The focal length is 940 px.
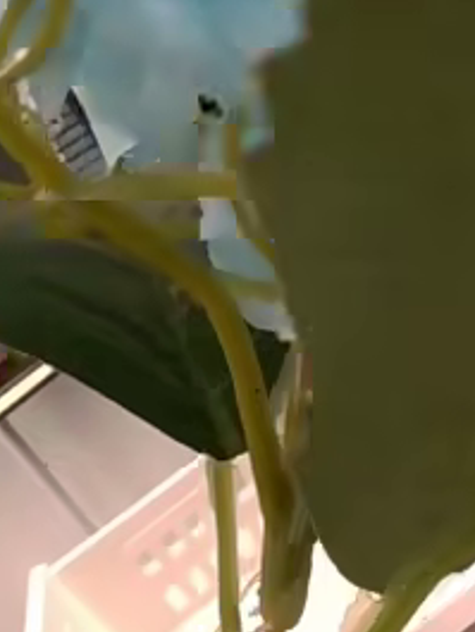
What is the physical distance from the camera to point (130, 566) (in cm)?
76.9

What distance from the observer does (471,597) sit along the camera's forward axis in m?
0.540

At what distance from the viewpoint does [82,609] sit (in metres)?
0.754

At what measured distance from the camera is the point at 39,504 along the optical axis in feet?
7.919

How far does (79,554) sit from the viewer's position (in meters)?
0.759

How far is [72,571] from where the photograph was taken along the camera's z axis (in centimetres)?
75.9

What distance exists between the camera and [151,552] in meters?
0.770
